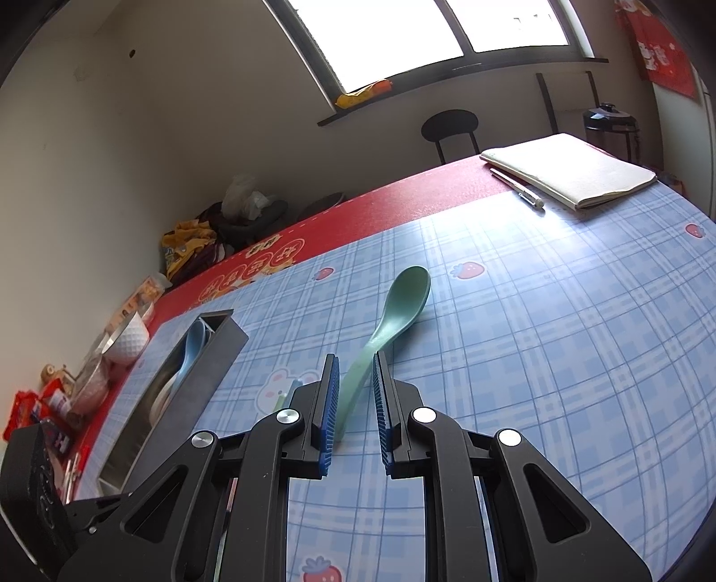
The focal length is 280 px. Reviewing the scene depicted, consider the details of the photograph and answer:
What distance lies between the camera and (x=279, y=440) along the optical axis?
68mm

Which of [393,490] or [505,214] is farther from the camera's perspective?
[505,214]

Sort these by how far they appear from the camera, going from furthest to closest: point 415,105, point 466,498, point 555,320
point 415,105 > point 555,320 > point 466,498

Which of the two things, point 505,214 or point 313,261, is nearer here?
point 505,214

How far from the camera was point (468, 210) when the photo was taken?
30.1 centimetres

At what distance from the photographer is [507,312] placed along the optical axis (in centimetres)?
17.4

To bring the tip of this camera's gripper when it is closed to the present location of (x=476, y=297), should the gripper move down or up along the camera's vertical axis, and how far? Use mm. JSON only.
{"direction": "up", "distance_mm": 37}

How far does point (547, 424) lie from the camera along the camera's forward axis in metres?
0.107

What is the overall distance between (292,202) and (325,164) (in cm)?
25.1

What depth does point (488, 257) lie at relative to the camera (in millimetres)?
227

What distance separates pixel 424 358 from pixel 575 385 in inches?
4.09

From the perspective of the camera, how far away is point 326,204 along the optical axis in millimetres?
1144

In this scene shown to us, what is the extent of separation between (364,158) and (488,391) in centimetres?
118.5

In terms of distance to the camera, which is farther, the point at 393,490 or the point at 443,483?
the point at 393,490

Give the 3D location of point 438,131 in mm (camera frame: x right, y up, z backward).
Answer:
(347, 674, -940)

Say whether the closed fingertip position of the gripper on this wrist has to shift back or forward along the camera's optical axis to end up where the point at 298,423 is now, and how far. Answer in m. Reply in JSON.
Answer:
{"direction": "back", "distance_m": 0.054}

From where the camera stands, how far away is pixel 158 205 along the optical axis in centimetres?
102.0

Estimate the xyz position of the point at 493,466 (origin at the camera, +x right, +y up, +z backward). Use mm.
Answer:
(39, -47, -59)

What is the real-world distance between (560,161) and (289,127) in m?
1.134

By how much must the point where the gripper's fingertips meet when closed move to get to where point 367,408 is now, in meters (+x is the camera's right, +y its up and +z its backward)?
(0.008, -0.037, -0.043)

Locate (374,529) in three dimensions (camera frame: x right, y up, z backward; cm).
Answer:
(1.1, -12.1, -10.7)

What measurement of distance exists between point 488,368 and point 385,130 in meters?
1.163

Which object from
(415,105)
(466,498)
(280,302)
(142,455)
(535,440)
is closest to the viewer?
(466,498)

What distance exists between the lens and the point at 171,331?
1.576 ft

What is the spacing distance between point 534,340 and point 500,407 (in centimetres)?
5.0

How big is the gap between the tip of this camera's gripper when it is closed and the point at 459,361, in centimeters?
7.7

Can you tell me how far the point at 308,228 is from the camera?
52.7 cm
